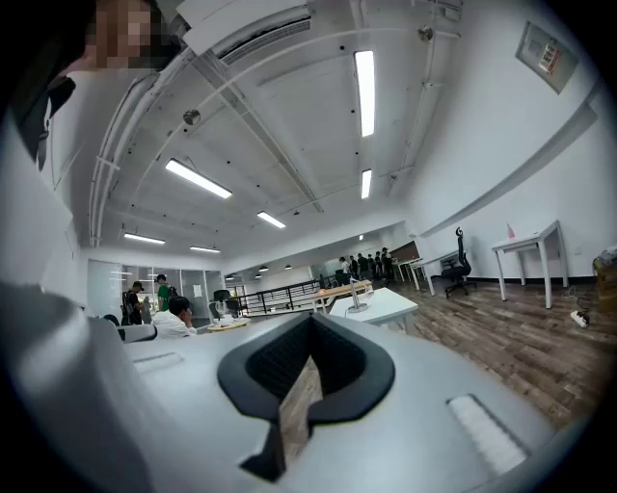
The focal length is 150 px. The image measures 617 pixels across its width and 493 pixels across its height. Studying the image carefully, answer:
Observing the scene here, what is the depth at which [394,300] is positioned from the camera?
3.194 feet

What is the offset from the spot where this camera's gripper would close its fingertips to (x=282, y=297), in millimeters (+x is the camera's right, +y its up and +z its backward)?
(-1152, -2154, -5407)

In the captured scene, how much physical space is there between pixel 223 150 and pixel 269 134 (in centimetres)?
102.5

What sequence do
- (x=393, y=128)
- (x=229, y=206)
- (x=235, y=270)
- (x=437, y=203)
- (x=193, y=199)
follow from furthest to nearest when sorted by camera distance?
(x=235, y=270), (x=229, y=206), (x=193, y=199), (x=437, y=203), (x=393, y=128)

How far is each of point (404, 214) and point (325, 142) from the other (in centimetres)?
360.5

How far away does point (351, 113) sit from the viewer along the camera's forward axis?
190.2 cm

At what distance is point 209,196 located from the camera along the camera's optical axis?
3.288 meters

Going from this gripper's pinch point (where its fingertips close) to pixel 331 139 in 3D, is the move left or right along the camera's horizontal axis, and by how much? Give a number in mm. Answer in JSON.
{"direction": "right", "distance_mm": 377}

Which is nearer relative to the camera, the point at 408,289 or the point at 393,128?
the point at 393,128

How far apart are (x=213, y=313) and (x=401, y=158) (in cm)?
527.2

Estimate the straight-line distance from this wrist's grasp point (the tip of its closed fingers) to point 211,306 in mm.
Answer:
2831

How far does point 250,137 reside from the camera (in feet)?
6.921

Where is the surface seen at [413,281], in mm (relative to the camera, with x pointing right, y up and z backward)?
(3598, -1413, -4439)

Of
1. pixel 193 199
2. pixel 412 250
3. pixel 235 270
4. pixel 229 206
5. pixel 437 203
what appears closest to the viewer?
pixel 437 203

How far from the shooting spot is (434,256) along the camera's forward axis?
3509 millimetres

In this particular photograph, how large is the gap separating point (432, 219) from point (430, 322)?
8.823 ft

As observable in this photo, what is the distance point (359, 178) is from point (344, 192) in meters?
0.686

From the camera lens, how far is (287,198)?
4390 millimetres

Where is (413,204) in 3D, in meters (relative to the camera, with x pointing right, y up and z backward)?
(3.089, 1.146, -3.821)

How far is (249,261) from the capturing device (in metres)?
5.897

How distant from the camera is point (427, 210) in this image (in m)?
3.167

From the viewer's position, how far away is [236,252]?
6.170 metres

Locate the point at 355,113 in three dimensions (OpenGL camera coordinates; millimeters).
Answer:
(729, 2176, -1898)

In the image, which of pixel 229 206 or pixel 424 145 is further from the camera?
pixel 229 206

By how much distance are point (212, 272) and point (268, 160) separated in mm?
5316

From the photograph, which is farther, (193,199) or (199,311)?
(199,311)

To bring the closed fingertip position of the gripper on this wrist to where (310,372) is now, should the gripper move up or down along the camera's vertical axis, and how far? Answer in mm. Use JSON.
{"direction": "down", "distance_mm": 1520}
